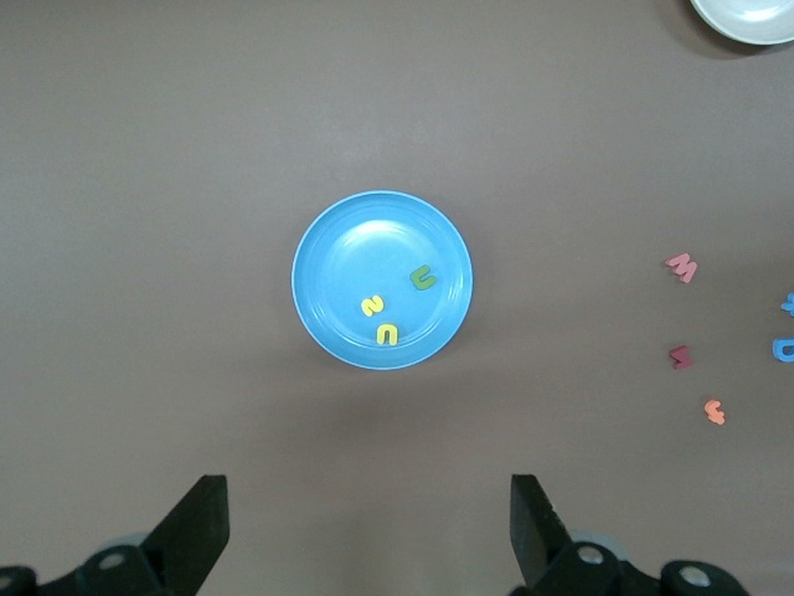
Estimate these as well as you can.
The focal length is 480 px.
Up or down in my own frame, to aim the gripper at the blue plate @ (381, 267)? Up.
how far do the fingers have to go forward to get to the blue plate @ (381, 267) About 38.8 centimetres.
